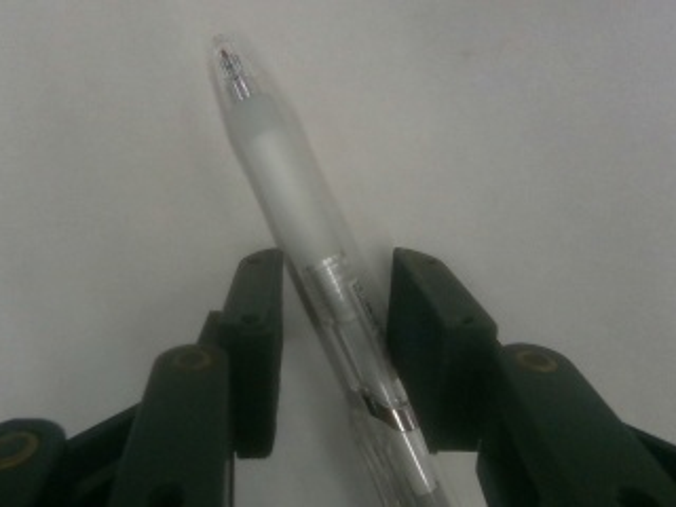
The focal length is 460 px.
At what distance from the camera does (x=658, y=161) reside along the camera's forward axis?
0.12m

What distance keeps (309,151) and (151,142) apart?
3.8 cm

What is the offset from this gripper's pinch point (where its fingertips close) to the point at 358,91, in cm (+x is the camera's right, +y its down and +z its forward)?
(0.7, -4.6, 0.0)

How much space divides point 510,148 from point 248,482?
106 mm

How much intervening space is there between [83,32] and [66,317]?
69 millimetres

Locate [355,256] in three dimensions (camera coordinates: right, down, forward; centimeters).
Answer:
(0.4, 0.1, 11.5)

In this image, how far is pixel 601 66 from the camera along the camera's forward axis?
120mm

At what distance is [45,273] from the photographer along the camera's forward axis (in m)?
0.10

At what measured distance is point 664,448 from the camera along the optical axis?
6.4cm

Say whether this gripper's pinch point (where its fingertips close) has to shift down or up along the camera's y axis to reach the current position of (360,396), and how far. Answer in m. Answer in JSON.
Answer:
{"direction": "down", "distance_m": 0.022}

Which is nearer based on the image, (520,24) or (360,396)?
(360,396)

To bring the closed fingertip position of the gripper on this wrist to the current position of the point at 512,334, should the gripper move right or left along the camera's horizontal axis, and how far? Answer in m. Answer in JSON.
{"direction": "right", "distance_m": 0.046}

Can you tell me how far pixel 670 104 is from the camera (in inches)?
4.83

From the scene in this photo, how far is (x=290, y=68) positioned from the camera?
0.363ft

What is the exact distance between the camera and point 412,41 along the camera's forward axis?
4.48 inches

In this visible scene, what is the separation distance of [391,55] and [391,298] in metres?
0.06

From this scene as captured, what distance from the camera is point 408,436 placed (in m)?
0.09

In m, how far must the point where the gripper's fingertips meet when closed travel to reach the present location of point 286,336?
0.02

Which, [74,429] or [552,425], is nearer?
[552,425]

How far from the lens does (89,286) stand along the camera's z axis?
107mm

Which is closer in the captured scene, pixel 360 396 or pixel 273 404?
pixel 273 404

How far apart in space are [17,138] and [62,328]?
0.05 metres

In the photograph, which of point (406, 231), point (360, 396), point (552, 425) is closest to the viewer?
point (552, 425)

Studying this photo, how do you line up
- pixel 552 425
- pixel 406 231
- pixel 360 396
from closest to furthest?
pixel 552 425 < pixel 360 396 < pixel 406 231

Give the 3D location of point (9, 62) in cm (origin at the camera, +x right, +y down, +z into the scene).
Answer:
(-7.9, -4.6, 10.2)

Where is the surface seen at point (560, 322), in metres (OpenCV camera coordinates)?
(0.056, 0.017, 0.122)
